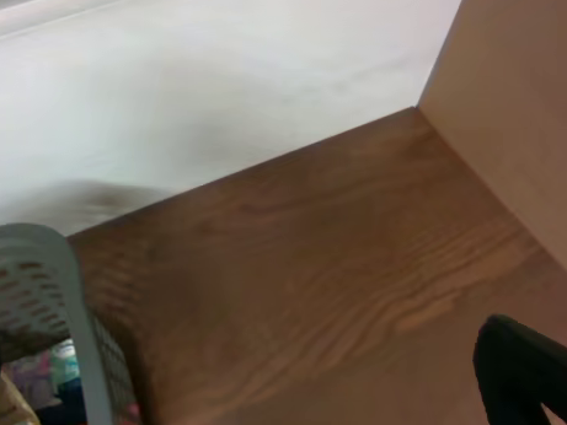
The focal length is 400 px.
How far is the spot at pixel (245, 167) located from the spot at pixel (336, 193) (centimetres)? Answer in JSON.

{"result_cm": 16.6}

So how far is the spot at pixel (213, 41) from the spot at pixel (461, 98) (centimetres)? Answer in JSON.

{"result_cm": 41.7}

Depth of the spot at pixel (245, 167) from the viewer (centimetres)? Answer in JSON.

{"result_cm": 71.4}

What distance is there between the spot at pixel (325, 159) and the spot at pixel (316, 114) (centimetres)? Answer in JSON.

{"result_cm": 8.6}

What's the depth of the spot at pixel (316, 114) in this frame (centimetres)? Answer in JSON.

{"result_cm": 67.8}

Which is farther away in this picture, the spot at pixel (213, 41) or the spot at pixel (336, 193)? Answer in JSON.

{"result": "spot at pixel (336, 193)"}

